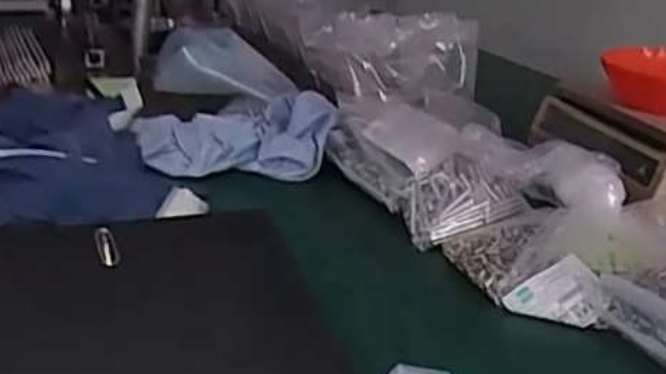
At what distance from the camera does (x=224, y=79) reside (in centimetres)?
110.0

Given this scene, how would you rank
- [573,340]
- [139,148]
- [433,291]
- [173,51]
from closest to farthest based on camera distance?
[573,340] < [433,291] < [139,148] < [173,51]

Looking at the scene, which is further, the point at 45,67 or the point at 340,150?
the point at 45,67

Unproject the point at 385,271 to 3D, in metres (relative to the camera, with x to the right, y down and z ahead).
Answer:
(0.052, 0.083, 0.779)

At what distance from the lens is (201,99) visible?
1.139 metres

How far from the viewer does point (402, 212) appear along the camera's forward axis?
0.849m

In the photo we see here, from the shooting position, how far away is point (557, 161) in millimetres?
806

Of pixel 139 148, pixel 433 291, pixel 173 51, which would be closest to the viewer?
pixel 433 291

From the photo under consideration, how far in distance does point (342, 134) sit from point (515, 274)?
1.146ft

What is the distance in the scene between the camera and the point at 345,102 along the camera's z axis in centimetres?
95.7

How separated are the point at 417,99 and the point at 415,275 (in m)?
0.318

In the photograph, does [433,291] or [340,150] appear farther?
[340,150]

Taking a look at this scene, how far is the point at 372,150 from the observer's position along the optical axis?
92.9 cm

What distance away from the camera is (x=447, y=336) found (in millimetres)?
707

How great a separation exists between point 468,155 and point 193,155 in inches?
13.56

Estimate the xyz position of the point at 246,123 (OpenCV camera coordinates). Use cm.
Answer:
(-11.1, -8.3, 105.1)

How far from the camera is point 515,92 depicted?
147.3 cm

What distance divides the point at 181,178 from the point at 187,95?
0.224 meters

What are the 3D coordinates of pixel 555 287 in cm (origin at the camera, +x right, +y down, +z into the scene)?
(19.2, 8.7, 67.5)

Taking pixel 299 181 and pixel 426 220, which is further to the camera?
pixel 299 181

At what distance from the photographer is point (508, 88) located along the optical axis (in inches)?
57.64

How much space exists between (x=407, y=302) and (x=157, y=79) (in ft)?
1.820

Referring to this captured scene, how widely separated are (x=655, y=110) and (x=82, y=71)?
3.069ft
